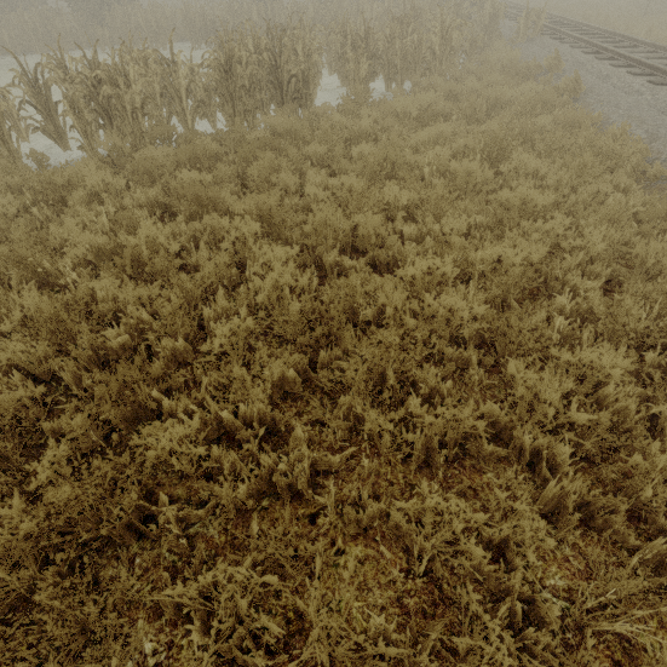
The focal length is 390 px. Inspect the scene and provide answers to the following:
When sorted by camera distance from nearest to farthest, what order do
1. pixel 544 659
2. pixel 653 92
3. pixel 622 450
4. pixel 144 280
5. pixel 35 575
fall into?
pixel 544 659
pixel 35 575
pixel 622 450
pixel 144 280
pixel 653 92

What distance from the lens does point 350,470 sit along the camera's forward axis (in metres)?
3.08

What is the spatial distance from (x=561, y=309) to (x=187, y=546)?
405cm

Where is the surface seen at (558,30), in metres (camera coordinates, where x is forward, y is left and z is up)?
(14.43, -8.51, 11.49)

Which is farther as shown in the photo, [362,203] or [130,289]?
[362,203]

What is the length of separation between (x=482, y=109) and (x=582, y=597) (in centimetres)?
916

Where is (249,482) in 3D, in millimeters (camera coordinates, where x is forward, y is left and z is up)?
(2997, 644, -1132)

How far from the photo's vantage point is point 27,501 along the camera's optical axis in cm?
281

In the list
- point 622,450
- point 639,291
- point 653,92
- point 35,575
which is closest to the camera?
point 35,575

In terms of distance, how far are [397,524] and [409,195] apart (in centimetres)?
444

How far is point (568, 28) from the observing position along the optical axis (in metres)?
15.5

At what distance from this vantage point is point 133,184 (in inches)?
263

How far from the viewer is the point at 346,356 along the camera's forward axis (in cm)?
354

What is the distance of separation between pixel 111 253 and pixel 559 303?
560 cm

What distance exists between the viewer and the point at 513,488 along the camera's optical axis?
2.93 meters

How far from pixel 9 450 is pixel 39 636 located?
135 centimetres

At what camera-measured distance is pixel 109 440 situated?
130 inches

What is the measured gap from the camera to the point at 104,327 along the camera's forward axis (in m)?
3.99

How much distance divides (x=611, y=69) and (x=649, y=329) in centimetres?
1047

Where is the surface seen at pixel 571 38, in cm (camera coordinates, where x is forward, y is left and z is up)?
(1343, -838, 1042)

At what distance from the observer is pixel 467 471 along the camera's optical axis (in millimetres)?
3064

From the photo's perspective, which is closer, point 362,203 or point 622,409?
point 622,409

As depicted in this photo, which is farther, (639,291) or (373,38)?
(373,38)
